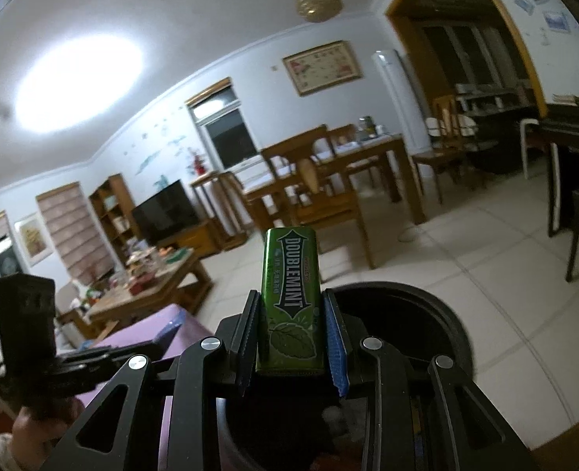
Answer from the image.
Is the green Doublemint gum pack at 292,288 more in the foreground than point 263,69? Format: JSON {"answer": true}
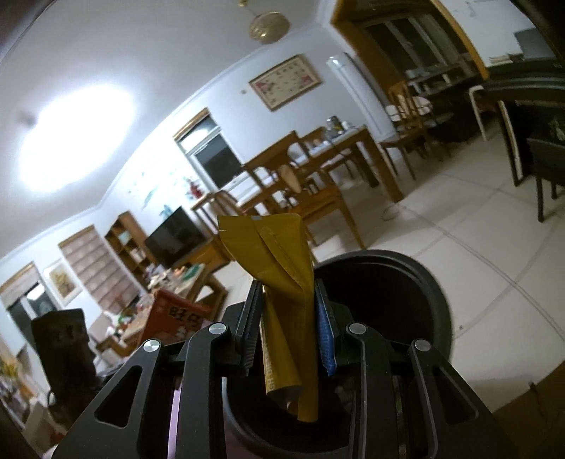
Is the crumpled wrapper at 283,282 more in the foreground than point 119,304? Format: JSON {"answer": true}
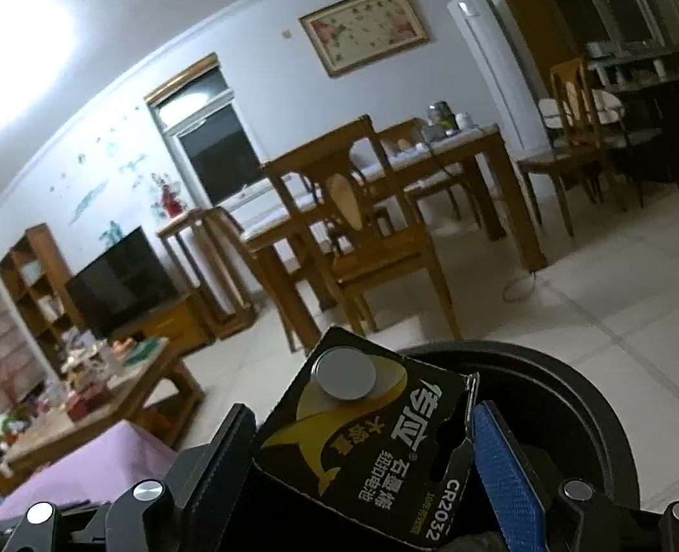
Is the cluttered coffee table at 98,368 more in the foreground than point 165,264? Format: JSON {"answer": true}
